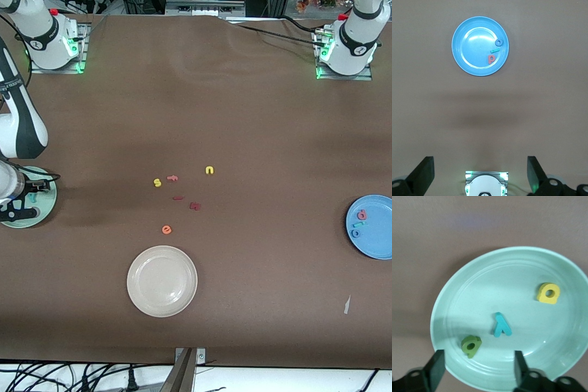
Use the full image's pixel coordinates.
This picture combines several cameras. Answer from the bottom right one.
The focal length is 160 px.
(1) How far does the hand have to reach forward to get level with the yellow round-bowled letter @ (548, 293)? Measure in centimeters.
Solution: 4.4 cm
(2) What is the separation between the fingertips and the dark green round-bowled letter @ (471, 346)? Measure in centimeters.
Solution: 5.8 cm
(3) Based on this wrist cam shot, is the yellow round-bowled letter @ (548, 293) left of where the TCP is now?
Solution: Nope
